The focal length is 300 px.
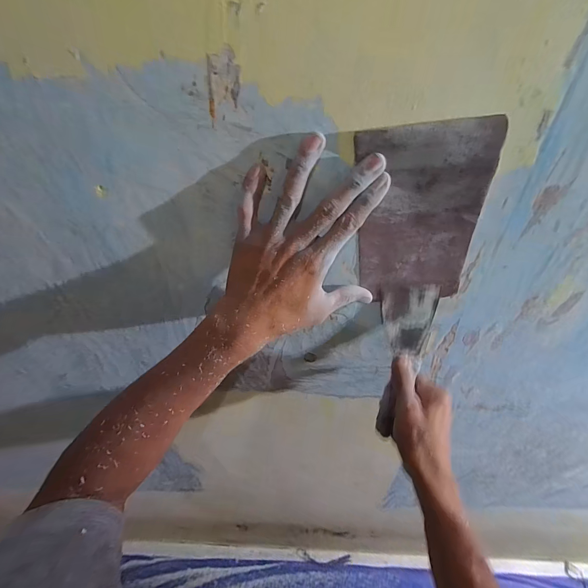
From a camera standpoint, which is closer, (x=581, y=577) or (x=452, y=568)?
(x=452, y=568)

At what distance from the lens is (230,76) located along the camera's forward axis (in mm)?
201

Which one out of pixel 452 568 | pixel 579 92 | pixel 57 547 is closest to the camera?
pixel 579 92

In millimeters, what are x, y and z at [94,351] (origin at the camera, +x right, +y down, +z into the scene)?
(-270, 78, 409)

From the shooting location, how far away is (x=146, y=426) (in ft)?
0.873

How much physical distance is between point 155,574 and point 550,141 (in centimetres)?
163.4

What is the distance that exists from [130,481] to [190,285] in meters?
0.196

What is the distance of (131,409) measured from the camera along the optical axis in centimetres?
26.7

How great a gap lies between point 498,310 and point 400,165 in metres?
0.209

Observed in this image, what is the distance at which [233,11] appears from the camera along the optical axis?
0.180 metres

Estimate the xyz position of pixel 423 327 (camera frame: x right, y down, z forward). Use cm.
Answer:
(14.3, 3.8, 33.4)

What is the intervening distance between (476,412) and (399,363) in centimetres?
23.6

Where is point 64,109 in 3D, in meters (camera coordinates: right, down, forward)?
(-0.167, -0.134, 0.220)

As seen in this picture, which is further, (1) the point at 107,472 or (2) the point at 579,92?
(1) the point at 107,472

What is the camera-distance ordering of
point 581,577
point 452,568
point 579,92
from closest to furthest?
point 579,92 → point 452,568 → point 581,577

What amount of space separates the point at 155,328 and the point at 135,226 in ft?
0.467

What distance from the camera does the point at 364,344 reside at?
375 mm

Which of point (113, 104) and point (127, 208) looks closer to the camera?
point (113, 104)

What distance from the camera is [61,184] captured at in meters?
0.257

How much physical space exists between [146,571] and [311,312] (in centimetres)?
144.0

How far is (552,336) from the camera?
0.352 metres

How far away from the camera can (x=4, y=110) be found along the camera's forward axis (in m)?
0.222

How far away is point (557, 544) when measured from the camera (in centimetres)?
112.2
